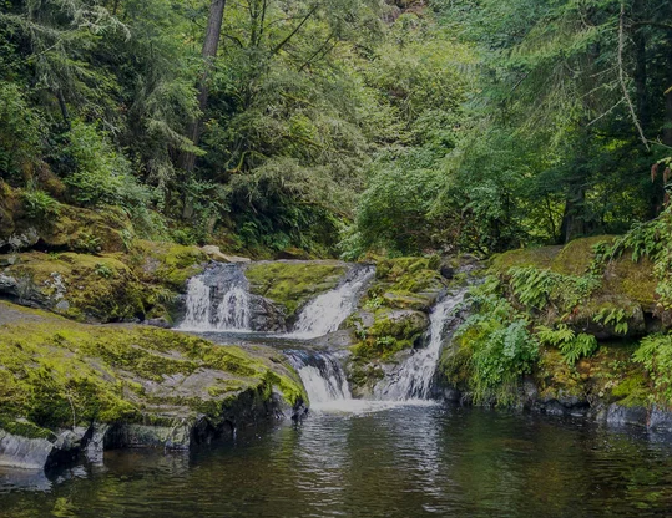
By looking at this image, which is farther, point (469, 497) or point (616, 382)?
point (616, 382)

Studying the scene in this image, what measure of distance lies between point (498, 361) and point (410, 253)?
7761mm

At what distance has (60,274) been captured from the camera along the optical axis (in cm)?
1307

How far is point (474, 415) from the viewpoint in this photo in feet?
34.1

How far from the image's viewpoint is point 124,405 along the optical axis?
24.7 ft

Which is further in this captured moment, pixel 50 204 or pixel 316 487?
pixel 50 204

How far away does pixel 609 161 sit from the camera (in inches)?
470

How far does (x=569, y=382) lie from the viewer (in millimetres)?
10706

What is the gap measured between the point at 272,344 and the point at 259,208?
1204 centimetres

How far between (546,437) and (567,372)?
2.27 metres

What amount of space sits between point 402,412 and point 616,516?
16.5 ft

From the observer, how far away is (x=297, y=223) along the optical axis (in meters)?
24.7

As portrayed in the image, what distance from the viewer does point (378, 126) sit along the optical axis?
88.1 ft

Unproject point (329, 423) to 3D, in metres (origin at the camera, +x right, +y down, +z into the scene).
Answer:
(-0.09, 2.31, 9.40)

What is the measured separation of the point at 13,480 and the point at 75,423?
989mm

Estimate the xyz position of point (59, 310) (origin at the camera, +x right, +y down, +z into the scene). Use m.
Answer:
(-5.18, 0.97, 12.56)

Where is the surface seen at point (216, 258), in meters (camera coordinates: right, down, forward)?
(-3.37, -0.02, 18.90)

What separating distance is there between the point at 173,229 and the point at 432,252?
7833 millimetres

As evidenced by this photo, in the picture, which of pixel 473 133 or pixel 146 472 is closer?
pixel 146 472

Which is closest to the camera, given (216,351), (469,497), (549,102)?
(469,497)

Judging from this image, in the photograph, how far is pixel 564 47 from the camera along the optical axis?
10558mm

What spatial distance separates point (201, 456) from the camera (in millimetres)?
7351

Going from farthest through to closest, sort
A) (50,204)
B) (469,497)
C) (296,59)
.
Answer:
1. (296,59)
2. (50,204)
3. (469,497)
